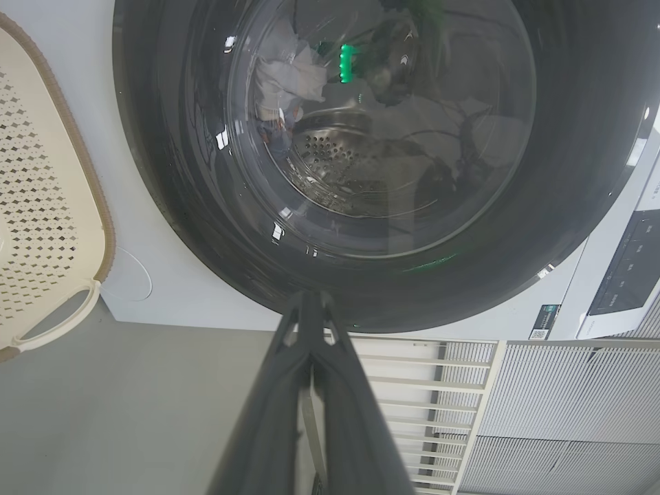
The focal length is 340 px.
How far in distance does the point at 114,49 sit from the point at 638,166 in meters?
0.494

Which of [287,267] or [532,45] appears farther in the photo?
[287,267]

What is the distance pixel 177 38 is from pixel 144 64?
38 mm

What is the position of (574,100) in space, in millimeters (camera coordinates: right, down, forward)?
(196, -118, 266)

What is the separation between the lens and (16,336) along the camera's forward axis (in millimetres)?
298

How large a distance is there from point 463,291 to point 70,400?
0.560m

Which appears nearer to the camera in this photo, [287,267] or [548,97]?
[548,97]

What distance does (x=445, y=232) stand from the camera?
0.365m

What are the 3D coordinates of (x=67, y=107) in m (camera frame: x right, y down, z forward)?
(-0.274, -0.147, 0.334)

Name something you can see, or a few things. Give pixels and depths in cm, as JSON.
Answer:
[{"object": "basket", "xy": [87, 199], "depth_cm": 37.9}]

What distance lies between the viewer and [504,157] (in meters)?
0.314

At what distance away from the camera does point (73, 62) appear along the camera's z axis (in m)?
0.317

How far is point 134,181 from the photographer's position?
1.268ft

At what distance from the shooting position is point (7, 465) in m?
0.378

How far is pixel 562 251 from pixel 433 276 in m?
0.123

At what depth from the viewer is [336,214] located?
39.3cm

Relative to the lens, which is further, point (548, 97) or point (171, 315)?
point (171, 315)

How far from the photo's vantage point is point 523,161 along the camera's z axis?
1.021 feet
